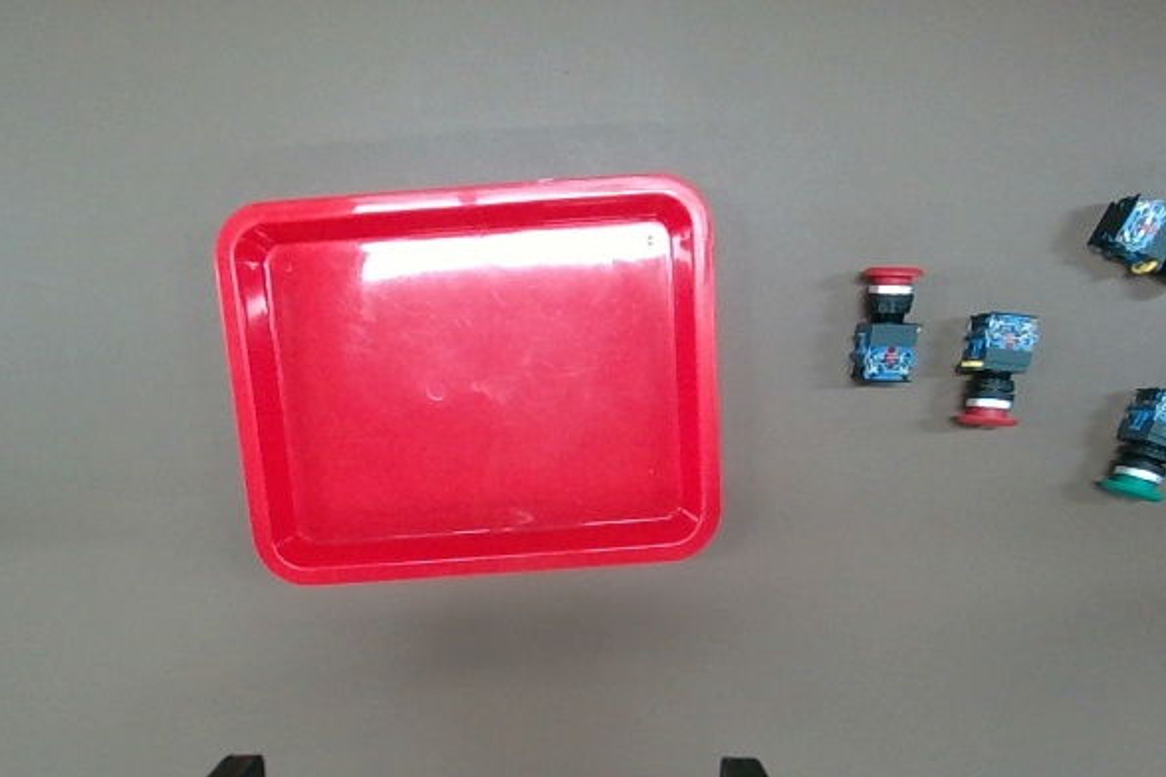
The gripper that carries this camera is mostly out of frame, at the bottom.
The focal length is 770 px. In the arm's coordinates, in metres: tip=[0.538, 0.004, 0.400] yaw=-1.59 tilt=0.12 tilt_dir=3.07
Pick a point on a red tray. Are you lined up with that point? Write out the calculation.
Red tray: pixel (480, 199)
Going straight down, the gripper lands at: (532, 454)
Offset right in the picture ~ -0.030 m
Offset up in the picture ~ 0.176 m
Picture right, in the arm's axes = (cos(yaw), sin(yaw)) = (cos(-1.59), sin(-1.59)) = (-0.019, -1.000)
Picture up, in the arm's axes = (-sin(yaw), cos(yaw)) = (1.000, -0.019)
Move = offset right * picture right + offset up * picture up = -0.030 * (-0.019, -1.000) + 0.176 * (1.000, -0.019) = (0.177, 0.027) m
Target = tip + move = (0.538, 0.004) + (0.177, 0.027) = (0.715, 0.031) m
Length of the move = sqrt(0.177**2 + 0.027**2) = 0.179 m
Lined up (within 0.02 m)? 0.179 >= 0.02, so no
